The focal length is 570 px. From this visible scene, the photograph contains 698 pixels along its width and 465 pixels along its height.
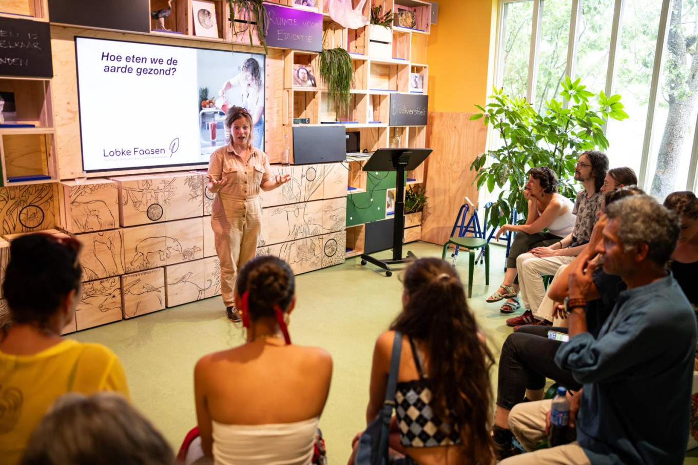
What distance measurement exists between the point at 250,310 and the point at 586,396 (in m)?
1.15

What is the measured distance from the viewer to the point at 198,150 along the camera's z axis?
457 centimetres

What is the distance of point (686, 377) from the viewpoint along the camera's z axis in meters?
1.71

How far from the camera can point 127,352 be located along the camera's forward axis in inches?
142

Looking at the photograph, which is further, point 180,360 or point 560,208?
point 560,208

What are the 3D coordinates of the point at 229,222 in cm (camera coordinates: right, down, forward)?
(-87, -7, 409)

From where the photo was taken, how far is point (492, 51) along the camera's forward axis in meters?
6.09

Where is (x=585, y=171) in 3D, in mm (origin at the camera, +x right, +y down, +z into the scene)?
(1728, -446, 4129)

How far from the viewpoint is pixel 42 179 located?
146 inches

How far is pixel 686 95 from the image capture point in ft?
16.6

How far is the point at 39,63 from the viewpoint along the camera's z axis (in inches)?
137

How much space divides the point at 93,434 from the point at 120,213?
3392mm

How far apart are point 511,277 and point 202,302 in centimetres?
249

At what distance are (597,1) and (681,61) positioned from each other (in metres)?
0.99

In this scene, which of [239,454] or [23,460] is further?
[239,454]

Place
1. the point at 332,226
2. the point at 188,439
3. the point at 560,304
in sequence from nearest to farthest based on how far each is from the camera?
1. the point at 188,439
2. the point at 560,304
3. the point at 332,226

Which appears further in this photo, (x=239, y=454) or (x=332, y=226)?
(x=332, y=226)

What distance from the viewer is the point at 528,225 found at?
14.6 ft

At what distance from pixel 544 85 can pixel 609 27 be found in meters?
0.80

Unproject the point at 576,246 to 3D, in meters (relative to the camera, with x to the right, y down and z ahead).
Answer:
(1.61, 0.10, 4.02)

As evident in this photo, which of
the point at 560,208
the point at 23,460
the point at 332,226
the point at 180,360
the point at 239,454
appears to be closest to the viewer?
the point at 23,460

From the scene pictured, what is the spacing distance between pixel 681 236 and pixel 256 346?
2069 mm

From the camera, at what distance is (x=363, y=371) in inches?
135
